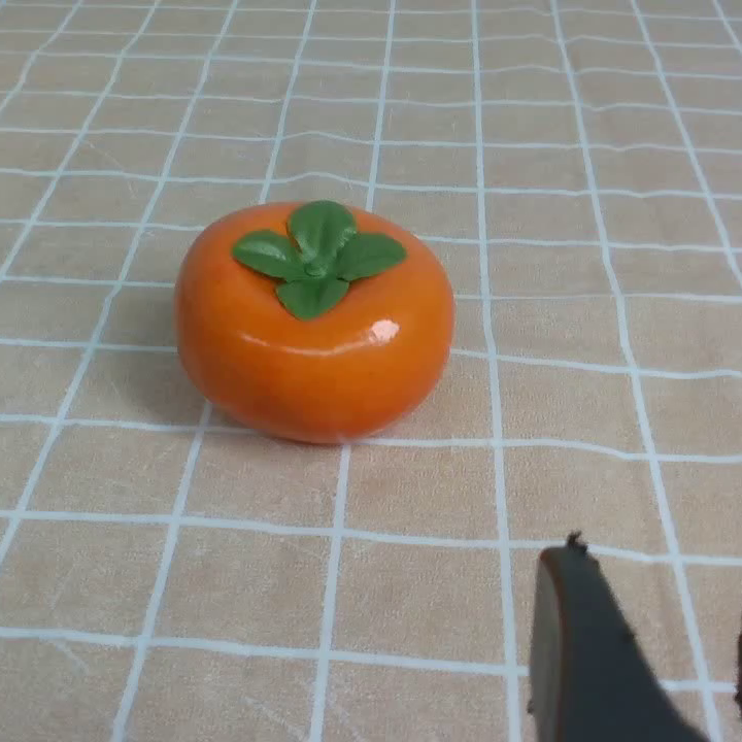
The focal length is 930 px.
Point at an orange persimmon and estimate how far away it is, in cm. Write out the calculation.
Location: (313, 319)
Opposite edges: (175, 323), (452, 323)
Size in pixels = 452 - 175 = 277 px
Actual size ≈ 8.4 cm
Depth = focal length · actual size / size in pixels = 930 · 8.4 / 277 = 28.2 cm
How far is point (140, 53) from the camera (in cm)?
53.6
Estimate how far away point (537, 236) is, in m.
0.387
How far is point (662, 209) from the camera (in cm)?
39.9
